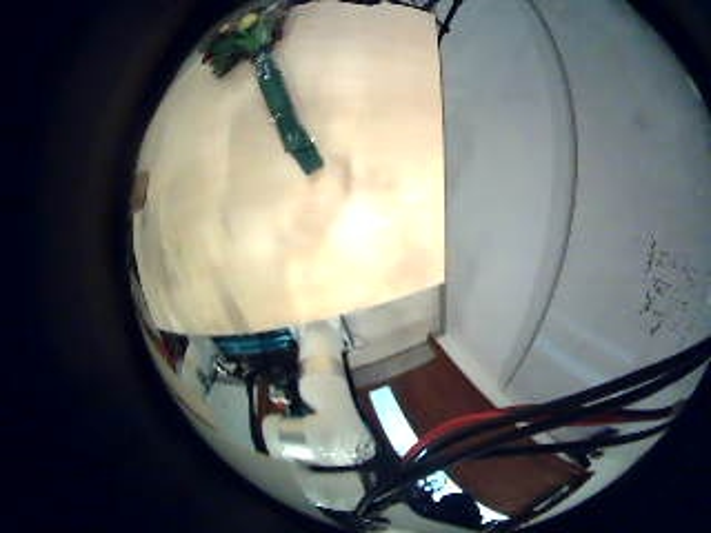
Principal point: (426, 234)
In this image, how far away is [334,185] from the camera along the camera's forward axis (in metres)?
0.264

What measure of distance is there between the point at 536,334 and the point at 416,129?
100.4 cm

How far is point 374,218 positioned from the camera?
31.6 cm

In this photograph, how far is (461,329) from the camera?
1.282 metres

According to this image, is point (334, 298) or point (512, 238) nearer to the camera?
point (334, 298)

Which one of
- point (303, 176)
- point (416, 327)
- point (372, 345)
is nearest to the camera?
point (303, 176)

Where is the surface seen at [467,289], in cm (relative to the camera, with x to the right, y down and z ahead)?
(28.3, 38.4, 111.2)

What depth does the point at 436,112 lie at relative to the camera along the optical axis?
32.0 cm

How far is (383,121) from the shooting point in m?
0.274

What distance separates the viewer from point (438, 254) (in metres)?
0.419

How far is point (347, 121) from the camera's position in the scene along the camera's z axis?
0.243m

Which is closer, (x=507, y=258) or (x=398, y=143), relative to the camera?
(x=398, y=143)

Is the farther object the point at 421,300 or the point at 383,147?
the point at 421,300

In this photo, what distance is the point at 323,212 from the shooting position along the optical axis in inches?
10.45

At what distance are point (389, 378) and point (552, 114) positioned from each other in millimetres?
2073

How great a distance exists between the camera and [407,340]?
4.660 feet

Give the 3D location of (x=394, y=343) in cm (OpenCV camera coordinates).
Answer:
(-30.2, 99.7, 135.1)

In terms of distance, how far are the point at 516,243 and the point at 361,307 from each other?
27.49 inches

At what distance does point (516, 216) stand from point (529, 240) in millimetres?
125

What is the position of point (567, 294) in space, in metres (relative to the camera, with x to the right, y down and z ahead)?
(0.583, 0.247, 0.536)

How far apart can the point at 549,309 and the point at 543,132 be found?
76.0 centimetres

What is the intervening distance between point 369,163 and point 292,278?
0.266 meters

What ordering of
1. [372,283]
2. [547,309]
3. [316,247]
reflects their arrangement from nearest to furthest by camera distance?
[316,247] → [372,283] → [547,309]
